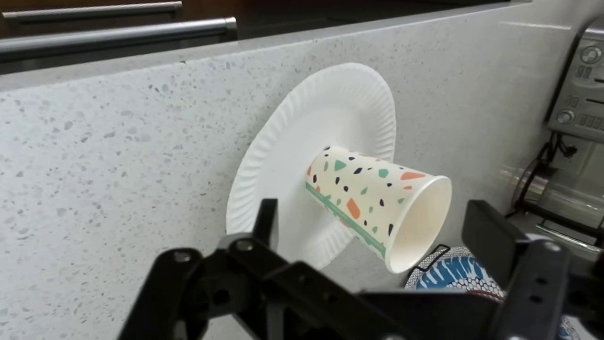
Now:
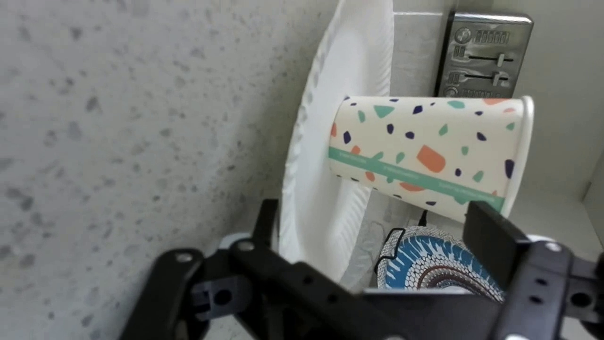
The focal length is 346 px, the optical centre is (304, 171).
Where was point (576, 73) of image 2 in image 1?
out of view
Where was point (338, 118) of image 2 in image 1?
[314, 163]
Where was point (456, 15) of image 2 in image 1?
[586, 31]
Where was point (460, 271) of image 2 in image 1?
hidden
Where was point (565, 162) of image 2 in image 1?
out of view
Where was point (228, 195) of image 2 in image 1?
[202, 206]
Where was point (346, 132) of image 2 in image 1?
[315, 175]
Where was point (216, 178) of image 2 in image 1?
[193, 198]
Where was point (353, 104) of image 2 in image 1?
[326, 155]
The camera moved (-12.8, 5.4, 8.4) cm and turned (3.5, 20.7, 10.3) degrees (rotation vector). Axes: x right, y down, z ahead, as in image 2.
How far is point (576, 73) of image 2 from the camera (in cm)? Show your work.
Match in image 1: out of view, so can't triangulate
Depth ≈ 104.0 cm
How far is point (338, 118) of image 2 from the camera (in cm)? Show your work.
Match in image 1: (314, 163)
Lens distortion: small
With the camera's turn undone = (314, 163) rotated by (-3.5, -20.7, -10.3) degrees = (185, 194)
Shift in x = 185 − 338 = -153 px
Pixels from centre = 185 − 304 = -119 px
Depth = (focal length × move right − pixels from centre × move ahead) ÷ shift = (346 × (-12.8) − (-119) × 8.4) ÷ (-153) = (-4428.8 − (-999.6)) ÷ (-153) = -3429.2 ÷ (-153) = 22.4 cm
